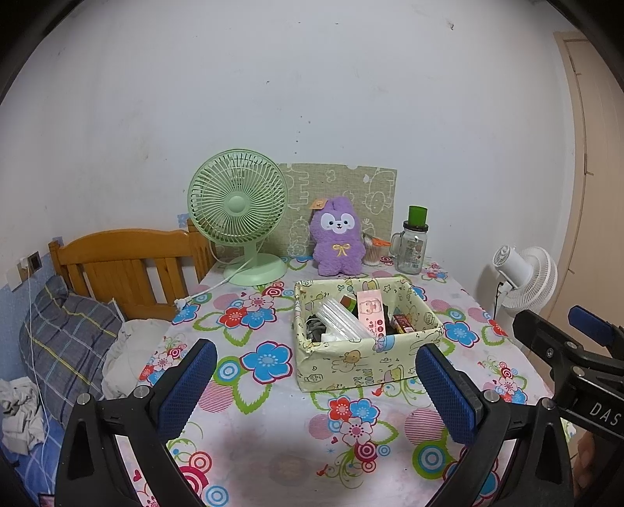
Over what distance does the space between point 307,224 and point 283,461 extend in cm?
62.1

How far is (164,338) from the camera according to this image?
38.5 centimetres

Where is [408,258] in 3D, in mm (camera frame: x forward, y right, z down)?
(631, 259, -39)

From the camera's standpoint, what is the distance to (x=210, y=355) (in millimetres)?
99

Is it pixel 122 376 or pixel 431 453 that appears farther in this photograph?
pixel 122 376

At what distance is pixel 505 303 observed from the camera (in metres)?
0.679

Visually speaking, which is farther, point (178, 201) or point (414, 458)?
point (178, 201)

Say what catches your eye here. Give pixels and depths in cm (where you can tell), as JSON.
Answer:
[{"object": "flower-patterned tablecloth", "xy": [273, 421], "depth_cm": 26.3}, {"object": "green-capped glass jar", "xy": [412, 246]}, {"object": "pale yellow cartoon-print fabric box", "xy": [363, 363], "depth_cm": 28.0}, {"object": "purple plush toy", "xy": [337, 242], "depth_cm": 61.3}, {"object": "mint-green desk fan", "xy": [239, 211], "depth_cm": 45.6}]

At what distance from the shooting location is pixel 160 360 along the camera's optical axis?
1.096 feet

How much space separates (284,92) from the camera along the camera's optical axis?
0.535 meters

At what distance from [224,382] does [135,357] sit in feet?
0.992

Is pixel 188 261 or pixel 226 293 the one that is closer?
pixel 226 293

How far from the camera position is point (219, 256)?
0.740 metres

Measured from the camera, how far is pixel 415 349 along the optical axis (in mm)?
286

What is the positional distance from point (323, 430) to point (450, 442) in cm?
17.1

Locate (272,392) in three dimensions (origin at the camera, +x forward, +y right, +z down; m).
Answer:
(0.305, -0.059, 0.169)

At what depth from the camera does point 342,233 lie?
0.616 m

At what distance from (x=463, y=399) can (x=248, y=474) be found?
255mm
